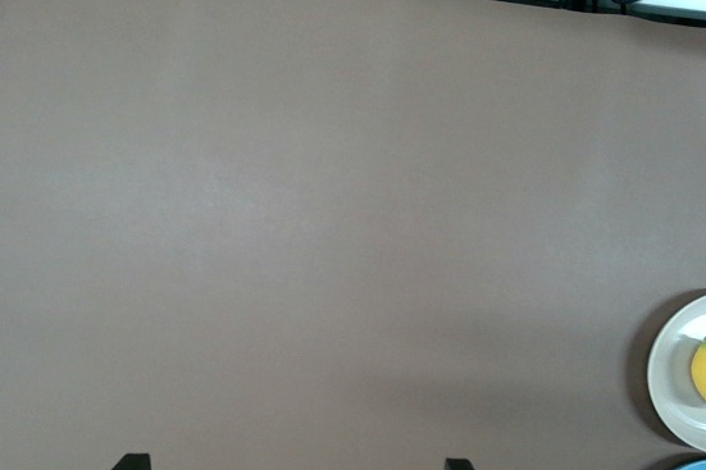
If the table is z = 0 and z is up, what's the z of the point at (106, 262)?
approx. 0 mm
